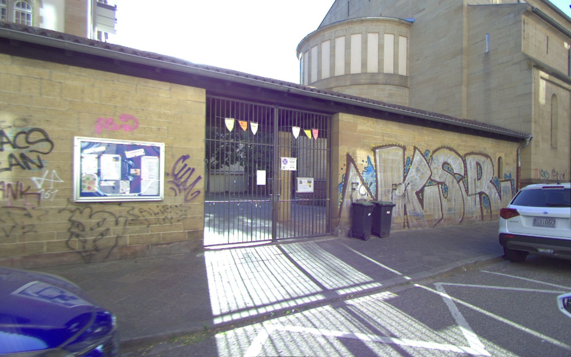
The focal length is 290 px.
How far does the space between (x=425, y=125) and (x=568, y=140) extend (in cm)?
1113

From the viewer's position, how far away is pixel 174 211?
18.4 ft

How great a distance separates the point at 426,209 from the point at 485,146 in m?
4.35

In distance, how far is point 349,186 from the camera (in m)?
7.90

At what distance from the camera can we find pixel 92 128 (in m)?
4.91

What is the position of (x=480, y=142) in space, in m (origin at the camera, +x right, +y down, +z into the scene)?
(7.49, -1.44, 11.35)

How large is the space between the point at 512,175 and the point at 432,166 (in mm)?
5451

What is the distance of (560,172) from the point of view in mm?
14656

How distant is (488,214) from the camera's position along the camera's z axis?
38.4 feet

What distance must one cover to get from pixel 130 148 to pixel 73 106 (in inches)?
39.7

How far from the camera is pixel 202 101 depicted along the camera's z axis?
19.4 feet

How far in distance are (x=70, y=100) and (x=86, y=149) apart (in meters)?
0.78

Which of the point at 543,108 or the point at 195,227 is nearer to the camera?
the point at 195,227

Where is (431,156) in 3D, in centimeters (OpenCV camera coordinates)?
(474, -77, 969)

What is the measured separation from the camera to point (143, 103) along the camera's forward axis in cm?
531

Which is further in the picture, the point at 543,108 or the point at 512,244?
the point at 543,108

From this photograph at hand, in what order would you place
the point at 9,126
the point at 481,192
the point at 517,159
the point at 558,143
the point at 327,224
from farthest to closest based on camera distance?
1. the point at 558,143
2. the point at 517,159
3. the point at 481,192
4. the point at 327,224
5. the point at 9,126

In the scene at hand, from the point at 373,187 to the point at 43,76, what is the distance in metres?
7.52

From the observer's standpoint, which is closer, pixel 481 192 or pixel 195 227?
pixel 195 227

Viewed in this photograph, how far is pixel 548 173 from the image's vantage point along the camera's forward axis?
45.4 ft

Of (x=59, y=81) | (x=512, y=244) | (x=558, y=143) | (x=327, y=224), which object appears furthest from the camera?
(x=558, y=143)

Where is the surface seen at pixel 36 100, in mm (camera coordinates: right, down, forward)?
(-3905, -1197, 4550)

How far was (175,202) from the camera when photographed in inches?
222
